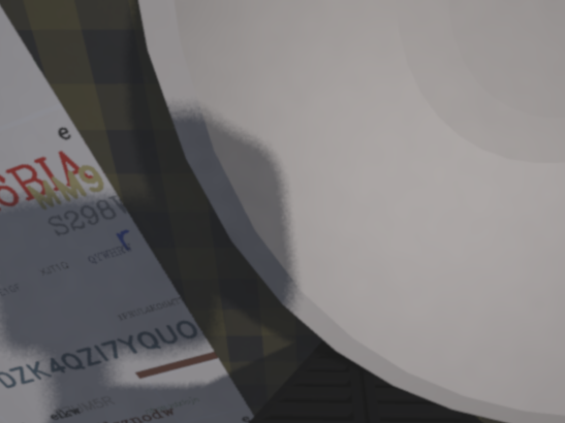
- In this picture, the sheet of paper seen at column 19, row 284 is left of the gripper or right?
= left
